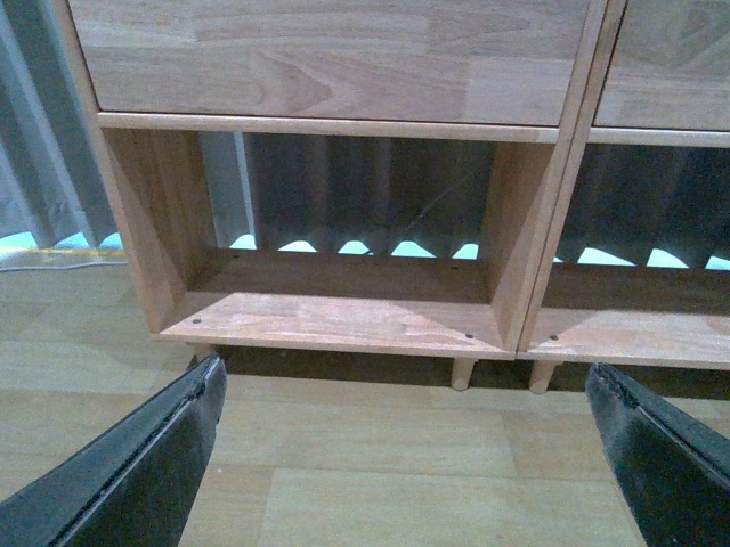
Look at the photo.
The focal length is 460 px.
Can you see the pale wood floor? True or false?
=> True.
